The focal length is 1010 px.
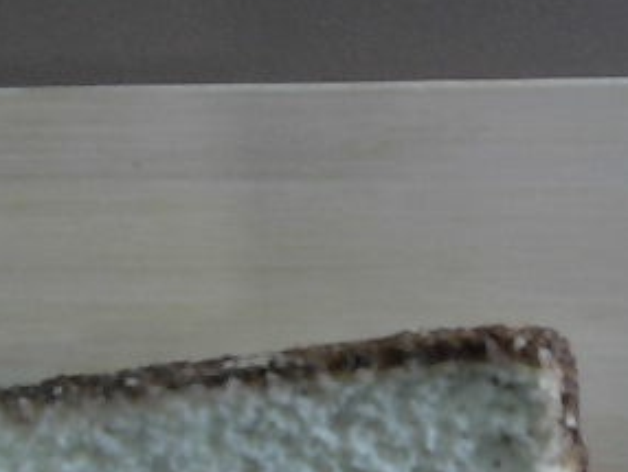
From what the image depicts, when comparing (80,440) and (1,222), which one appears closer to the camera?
(80,440)

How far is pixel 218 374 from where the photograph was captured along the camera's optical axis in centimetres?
15.5

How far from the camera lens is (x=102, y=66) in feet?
0.633

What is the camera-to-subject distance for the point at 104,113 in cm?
18.0

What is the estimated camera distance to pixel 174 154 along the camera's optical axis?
17.8cm

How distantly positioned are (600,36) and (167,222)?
83 mm

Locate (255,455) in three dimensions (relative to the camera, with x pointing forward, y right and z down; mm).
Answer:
(152, -8, 32)

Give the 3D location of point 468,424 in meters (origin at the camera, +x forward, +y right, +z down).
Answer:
(0.145, 0.022, 0.027)

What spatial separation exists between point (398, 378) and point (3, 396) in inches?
2.43

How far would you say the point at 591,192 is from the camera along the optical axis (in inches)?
6.47

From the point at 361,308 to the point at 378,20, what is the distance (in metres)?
0.053

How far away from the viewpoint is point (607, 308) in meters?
0.163

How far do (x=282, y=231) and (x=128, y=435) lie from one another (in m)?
0.041

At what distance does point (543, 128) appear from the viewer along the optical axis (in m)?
0.167

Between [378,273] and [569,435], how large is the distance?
43 millimetres

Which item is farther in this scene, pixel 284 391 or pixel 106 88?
pixel 106 88

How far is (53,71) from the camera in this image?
0.194m

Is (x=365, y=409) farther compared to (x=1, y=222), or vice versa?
(x=1, y=222)

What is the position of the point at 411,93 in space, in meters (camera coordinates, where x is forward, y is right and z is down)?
(0.171, 0.017, -0.024)

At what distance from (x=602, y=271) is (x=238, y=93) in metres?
0.069

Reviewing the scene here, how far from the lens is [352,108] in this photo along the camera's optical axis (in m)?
0.173
